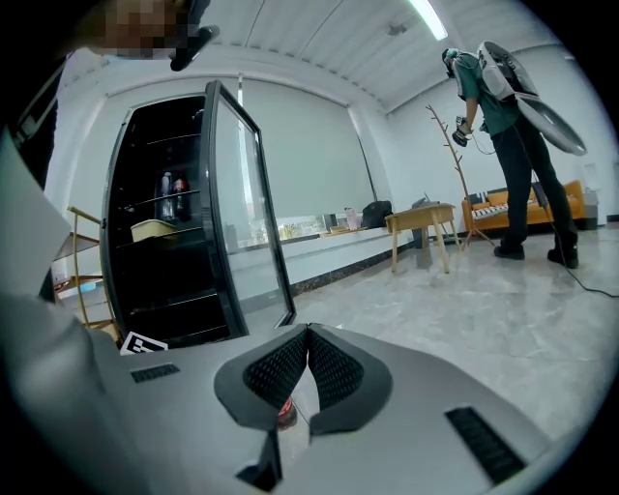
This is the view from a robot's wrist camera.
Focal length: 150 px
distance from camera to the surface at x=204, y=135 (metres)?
0.298 m or so.
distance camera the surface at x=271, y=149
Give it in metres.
Looks like 1.187 m.
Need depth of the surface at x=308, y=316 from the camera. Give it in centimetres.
Depth: 70.7 cm.
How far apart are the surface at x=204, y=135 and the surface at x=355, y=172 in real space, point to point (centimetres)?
The distance is about 184.6 cm.
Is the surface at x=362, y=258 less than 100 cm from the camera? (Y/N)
N
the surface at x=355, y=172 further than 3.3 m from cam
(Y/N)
N
